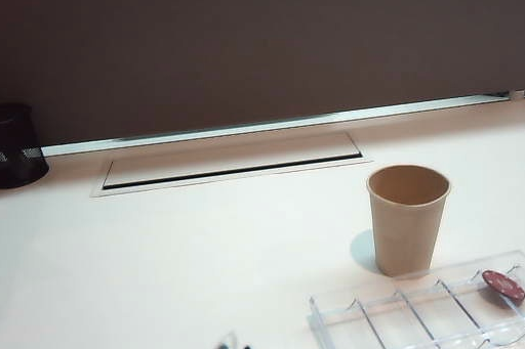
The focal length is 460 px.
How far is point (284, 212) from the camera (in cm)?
56.1
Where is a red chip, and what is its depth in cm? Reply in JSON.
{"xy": [498, 280], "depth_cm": 41.5}
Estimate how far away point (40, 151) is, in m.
0.698
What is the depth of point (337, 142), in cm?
71.9
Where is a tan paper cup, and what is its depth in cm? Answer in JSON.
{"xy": [407, 192], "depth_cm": 45.9}
